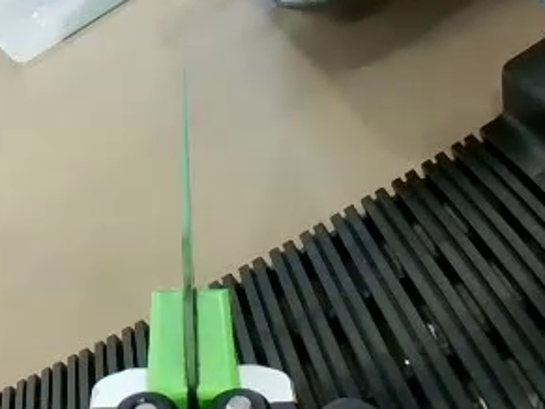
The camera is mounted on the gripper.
> Please give distance of the spot at pixel column 102, row 57 from the PCB at column 186, row 190. (Unit: inches) Round it. Tell me briefly.
12 inches
> Depth to the spot at pixel column 456, row 329, please. (Unit: inches) Round it. Tell me briefly.
Close to 9 inches.
> Please report the distance between the lens and the PCB at column 186, row 190. (Unit: inches) Round it. Tell me briefly.
Roughly 16 inches.
> what's the real distance the spot at pixel column 291, row 338 to the spot at pixel column 456, row 329
(Unit: inches) Round it. Tell me briefly.
3 inches or so.
> 24 inches: is the spot at pixel column 377, row 40 farther than that from the camera?
no
> What is the distance between the camera and the spot at pixel column 102, row 57, in inches? Round it. Tell me briefly.
About 26 inches from the camera.
> Distance between the spot at pixel column 377, row 40 and the spot at pixel column 184, row 312 please
(Unit: inches) Round it. Tell me briefly.
Straight line: 13 inches.
> Estimate the camera's range to the spot at pixel column 184, row 312. (Unit: inches) Round it. Tell me briefly.
About 6 inches from the camera.
